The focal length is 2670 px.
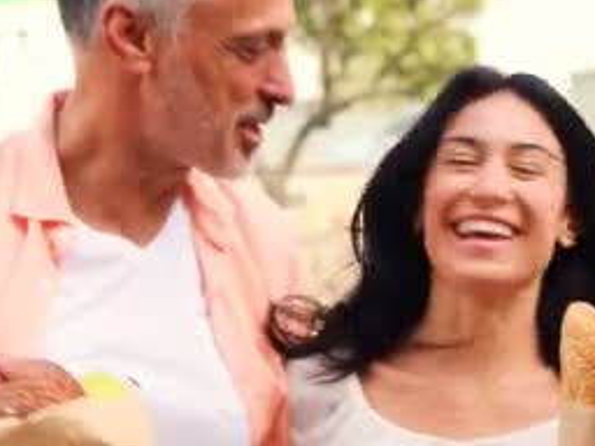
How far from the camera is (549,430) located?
283 centimetres

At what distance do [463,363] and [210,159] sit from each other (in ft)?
1.47

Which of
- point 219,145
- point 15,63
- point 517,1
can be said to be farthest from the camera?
point 15,63

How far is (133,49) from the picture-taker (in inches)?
104

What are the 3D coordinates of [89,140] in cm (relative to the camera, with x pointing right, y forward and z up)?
(-22, 276, 9)

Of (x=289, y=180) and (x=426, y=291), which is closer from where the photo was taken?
(x=426, y=291)

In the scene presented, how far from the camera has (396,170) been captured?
3.04 meters

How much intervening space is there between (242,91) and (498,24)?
17600mm

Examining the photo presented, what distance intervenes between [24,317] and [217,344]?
0.23m

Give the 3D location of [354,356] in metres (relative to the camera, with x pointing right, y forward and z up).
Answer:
(0.06, 2.99, -0.15)

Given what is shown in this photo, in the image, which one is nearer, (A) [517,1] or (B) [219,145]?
(B) [219,145]

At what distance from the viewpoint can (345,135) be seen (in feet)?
70.9

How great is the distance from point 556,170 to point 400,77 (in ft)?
54.0

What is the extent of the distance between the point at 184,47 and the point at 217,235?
0.29 m

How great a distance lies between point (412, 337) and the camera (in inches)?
119

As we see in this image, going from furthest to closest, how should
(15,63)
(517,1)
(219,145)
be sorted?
(15,63), (517,1), (219,145)

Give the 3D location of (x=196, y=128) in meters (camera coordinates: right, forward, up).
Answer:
(-0.10, 2.65, 0.09)

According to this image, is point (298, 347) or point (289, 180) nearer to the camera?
point (298, 347)

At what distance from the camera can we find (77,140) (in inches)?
109

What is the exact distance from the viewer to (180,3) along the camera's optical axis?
2621 mm

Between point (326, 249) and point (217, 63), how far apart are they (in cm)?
1825

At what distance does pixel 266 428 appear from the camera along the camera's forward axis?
2.81 m

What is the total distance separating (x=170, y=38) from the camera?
2.63 meters
